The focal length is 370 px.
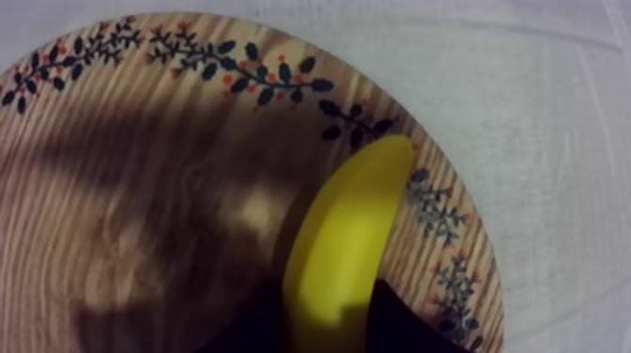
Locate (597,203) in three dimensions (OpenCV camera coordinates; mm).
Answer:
(216, 18, 215)

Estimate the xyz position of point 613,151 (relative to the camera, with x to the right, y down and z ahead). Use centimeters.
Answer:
(24.3, -2.3, 22.1)

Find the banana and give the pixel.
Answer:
[346, 246]

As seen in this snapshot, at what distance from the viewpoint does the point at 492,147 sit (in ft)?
0.675

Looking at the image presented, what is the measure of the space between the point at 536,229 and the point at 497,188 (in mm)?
45

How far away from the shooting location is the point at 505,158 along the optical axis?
0.680ft

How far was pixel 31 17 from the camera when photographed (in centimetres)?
15.9

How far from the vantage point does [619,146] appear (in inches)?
8.77

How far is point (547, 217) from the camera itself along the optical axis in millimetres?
210

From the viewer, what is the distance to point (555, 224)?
0.690ft

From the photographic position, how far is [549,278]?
0.678 ft

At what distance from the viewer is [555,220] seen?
21.0cm
